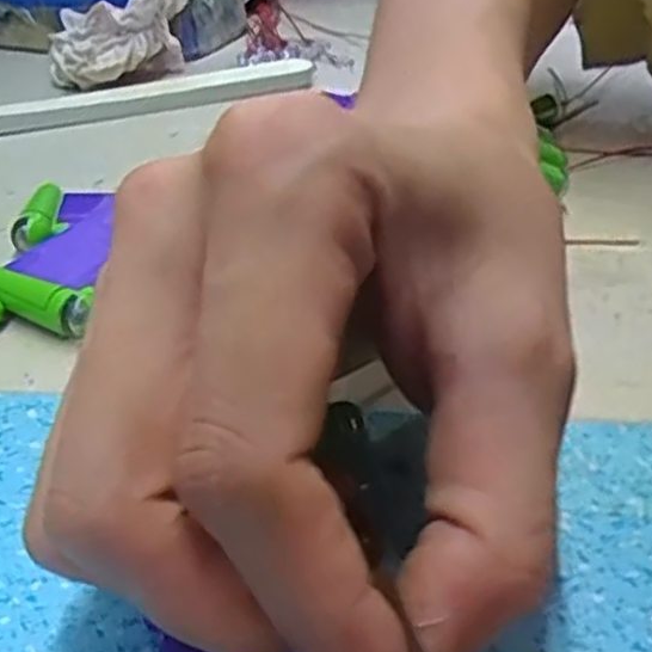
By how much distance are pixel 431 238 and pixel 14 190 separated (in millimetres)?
301

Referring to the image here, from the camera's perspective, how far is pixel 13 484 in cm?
17.2

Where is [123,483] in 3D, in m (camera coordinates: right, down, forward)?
(-0.027, 0.021, 0.108)

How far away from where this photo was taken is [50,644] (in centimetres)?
13.7

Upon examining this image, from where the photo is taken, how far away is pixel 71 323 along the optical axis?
0.717 ft

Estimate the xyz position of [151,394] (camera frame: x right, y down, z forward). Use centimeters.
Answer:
(-2.4, 0.9, 11.5)

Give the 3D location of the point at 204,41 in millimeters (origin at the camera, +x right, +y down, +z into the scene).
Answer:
(-66, -149, 465)

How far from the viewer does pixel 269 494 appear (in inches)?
4.07

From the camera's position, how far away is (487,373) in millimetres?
127

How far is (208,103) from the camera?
1.291 feet

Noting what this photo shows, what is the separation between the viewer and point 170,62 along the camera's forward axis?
1.416 ft

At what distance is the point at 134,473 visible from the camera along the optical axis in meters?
0.110

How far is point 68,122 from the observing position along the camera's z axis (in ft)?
1.210

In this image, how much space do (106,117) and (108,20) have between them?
0.064 m
